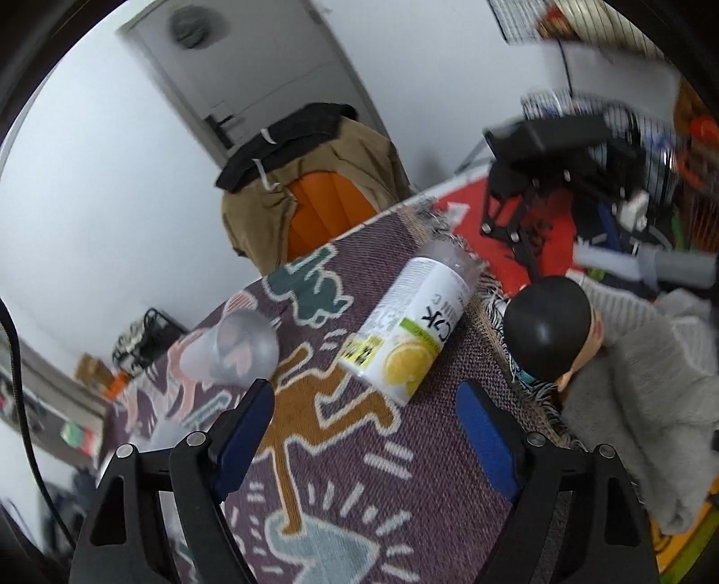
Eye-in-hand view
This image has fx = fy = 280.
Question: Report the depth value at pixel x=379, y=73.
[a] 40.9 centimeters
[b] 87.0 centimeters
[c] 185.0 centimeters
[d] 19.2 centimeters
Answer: [b] 87.0 centimeters

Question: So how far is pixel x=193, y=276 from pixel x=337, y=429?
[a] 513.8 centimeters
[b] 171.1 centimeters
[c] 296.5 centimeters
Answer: [b] 171.1 centimeters

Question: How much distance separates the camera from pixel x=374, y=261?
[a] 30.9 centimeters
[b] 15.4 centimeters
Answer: [a] 30.9 centimeters

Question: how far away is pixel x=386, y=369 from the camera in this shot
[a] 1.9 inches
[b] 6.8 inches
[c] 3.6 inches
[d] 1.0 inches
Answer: [b] 6.8 inches

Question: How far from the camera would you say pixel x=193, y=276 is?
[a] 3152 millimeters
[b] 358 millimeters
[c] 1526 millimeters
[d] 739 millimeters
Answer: [c] 1526 millimeters

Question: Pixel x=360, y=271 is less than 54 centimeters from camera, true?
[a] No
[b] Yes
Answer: [b] Yes

